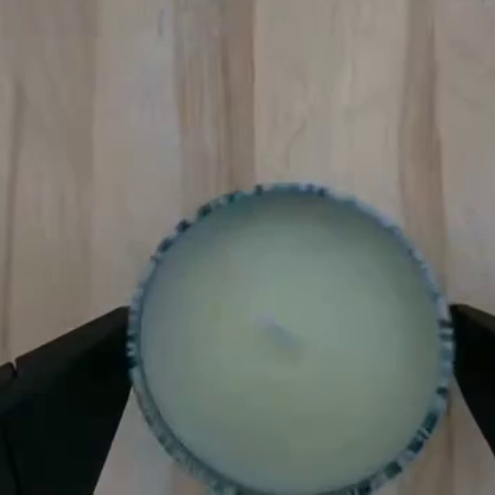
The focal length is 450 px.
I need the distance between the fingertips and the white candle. around 0.014 m
